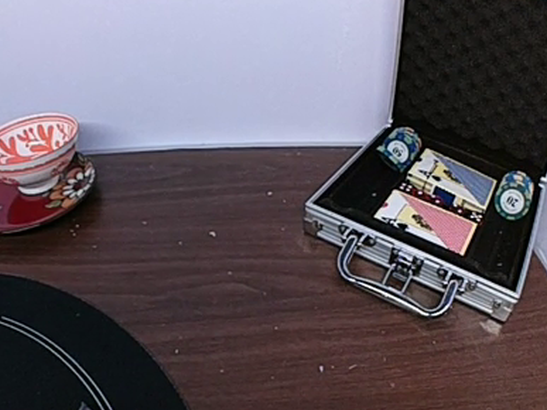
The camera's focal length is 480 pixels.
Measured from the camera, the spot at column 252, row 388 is 12.4 inches away.
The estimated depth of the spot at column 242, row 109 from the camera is 23.0 inches.
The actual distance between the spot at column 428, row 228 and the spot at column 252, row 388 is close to 8.6 inches.
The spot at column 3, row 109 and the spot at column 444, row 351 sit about 22.3 inches from each other.
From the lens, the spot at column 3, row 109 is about 21.2 inches away.
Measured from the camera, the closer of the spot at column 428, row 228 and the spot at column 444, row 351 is the spot at column 444, row 351.
